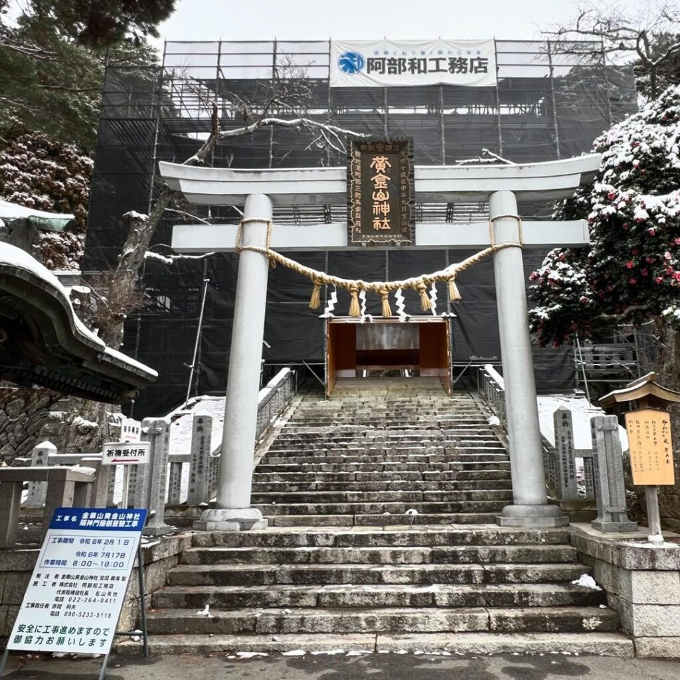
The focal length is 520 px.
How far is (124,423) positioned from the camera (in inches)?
228

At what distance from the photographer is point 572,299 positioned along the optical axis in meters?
7.86

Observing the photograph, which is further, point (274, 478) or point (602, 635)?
point (274, 478)

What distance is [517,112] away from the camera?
17.0 metres

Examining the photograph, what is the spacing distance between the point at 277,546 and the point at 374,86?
15547 millimetres

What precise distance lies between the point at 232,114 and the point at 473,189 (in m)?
12.5

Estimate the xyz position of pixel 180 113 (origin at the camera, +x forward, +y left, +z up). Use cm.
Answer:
(1731, 528, 751)

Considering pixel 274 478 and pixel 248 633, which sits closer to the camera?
pixel 248 633

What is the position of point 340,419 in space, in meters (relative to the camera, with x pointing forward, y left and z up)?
(11.72, -0.02, -1.78)

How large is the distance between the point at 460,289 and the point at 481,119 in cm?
589

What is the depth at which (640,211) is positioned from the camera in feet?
21.4

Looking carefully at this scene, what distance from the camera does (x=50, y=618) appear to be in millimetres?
3645

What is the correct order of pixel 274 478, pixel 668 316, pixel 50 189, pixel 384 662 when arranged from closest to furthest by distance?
pixel 384 662
pixel 668 316
pixel 274 478
pixel 50 189

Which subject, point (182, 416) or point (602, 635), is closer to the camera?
point (602, 635)

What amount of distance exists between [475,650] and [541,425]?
26.5ft

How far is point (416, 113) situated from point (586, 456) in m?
13.7

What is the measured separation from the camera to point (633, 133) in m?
7.51

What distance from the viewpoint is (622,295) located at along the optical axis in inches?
281

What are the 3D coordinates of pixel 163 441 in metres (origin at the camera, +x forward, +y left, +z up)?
(6.23, 2.12, -1.21)

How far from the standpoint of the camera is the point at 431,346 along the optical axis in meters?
16.9

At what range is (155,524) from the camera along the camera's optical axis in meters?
6.00

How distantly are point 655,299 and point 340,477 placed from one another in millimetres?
5321

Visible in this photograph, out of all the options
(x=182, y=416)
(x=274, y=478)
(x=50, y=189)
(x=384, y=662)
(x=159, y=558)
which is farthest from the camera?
(x=50, y=189)
